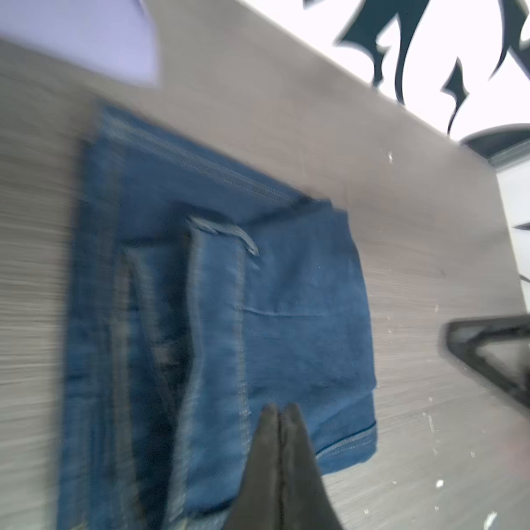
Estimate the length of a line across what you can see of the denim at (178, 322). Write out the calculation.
Real size ≈ 25.9 cm
Edges: (67, 317), (370, 331)
Size in pixels = √((370 - 67)² + (331 - 317)²) = 303 px
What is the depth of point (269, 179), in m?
0.295
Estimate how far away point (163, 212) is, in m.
0.227
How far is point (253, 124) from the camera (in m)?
0.302
